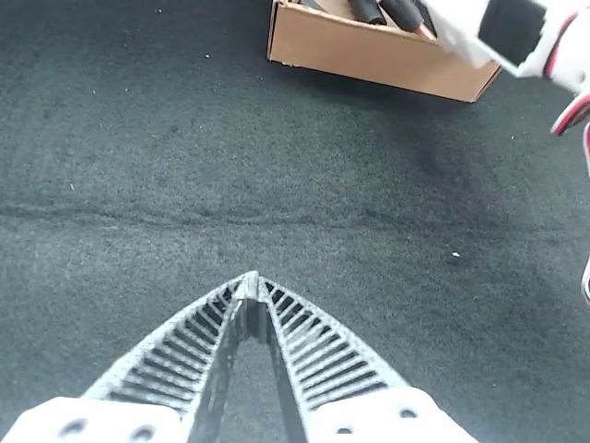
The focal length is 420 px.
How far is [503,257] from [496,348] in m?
0.05

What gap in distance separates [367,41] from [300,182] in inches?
4.13

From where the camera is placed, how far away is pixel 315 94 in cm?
27.3

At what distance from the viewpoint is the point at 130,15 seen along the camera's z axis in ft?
0.90

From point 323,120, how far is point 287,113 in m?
0.02

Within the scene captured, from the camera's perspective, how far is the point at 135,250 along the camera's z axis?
0.637ft

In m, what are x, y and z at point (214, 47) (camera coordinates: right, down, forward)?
(-0.047, -0.110, 0.276)

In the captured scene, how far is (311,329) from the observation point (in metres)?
0.10

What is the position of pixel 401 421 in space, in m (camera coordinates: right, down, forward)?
(0.020, 0.036, 0.074)

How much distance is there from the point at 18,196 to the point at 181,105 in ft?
0.32

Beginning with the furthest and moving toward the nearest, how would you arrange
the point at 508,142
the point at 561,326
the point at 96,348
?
the point at 508,142 > the point at 561,326 > the point at 96,348

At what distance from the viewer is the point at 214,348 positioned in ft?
0.31

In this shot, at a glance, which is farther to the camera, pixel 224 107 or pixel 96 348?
pixel 224 107

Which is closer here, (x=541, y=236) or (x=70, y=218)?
(x=70, y=218)

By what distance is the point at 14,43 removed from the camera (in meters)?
0.24

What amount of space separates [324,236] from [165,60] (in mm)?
149

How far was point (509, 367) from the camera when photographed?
0.670 feet

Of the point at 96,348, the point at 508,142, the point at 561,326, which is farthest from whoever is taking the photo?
the point at 508,142

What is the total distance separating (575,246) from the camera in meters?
0.25

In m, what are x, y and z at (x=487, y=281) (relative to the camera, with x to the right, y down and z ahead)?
(0.108, 0.036, 0.226)

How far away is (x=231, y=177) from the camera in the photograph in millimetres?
226

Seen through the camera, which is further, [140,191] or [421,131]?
[421,131]
